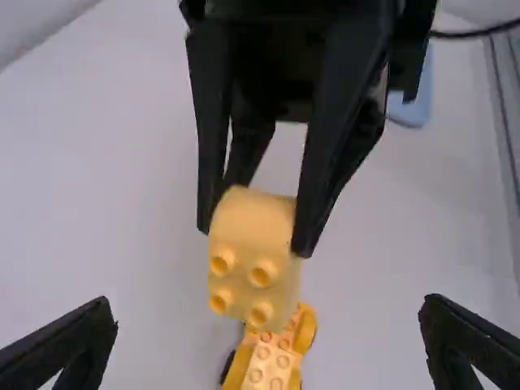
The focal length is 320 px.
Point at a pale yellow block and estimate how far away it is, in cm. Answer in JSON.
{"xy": [253, 280], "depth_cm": 10.9}
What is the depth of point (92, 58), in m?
0.43
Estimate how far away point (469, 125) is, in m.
0.51
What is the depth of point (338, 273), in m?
0.33
